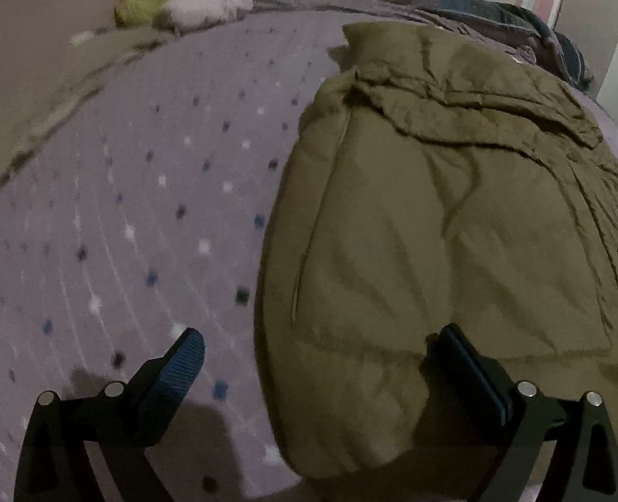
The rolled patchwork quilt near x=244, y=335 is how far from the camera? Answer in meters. not in frame
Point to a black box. black box not visible
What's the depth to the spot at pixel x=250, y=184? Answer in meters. 0.22
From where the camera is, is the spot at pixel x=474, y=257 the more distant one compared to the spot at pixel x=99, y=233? no
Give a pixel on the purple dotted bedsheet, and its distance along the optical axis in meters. x=135, y=215, 0.20 m
